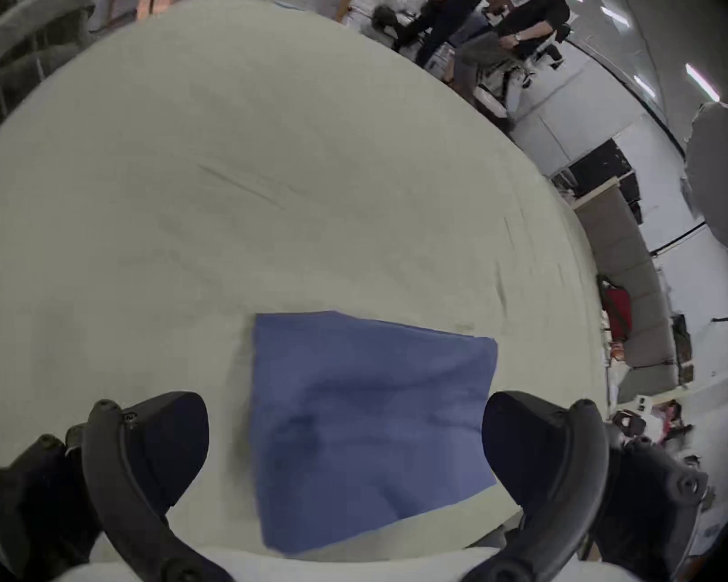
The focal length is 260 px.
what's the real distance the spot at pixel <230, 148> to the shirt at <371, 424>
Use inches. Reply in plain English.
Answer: Approximately 11.2 inches.
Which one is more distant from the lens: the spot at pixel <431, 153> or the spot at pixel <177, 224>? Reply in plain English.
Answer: I'd go with the spot at pixel <431, 153>.
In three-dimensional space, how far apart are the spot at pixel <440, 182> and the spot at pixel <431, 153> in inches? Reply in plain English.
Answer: About 2.8 inches.
